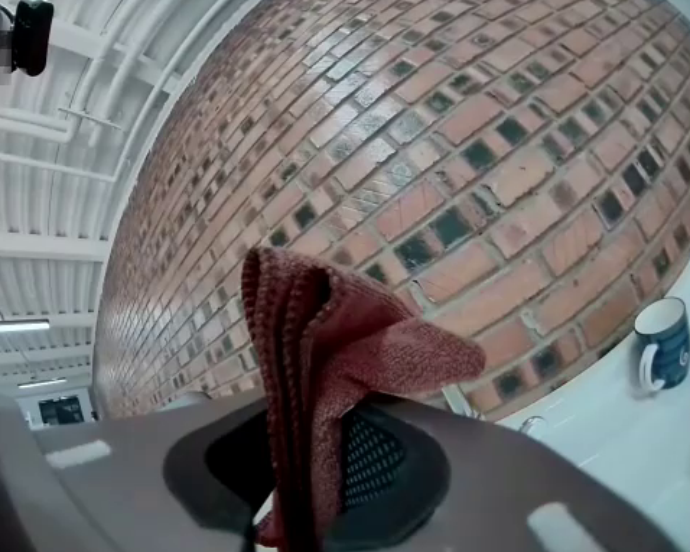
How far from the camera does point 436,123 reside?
31.8 cm

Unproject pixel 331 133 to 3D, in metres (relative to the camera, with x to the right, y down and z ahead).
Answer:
(-0.022, -0.288, 0.396)

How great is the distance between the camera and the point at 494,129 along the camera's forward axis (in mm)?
282

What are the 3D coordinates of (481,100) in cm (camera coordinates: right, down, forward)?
(23.9, -29.4, 28.5)

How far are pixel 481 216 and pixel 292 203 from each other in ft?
1.131

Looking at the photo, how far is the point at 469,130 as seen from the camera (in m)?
0.297

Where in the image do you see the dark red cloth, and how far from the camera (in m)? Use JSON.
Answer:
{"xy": [339, 346], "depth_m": 0.087}

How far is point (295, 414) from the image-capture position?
74mm

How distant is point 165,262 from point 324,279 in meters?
0.906

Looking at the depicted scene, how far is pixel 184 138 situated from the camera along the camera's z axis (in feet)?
2.191

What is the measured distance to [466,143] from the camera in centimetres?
30.1

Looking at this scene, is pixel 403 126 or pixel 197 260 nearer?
pixel 403 126

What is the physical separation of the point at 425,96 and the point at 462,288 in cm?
34.0

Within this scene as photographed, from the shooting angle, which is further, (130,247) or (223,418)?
(130,247)

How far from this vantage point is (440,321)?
1.046ft

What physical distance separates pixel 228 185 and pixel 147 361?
0.976 meters

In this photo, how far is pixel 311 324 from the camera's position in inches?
3.04

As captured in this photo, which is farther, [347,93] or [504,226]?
[347,93]
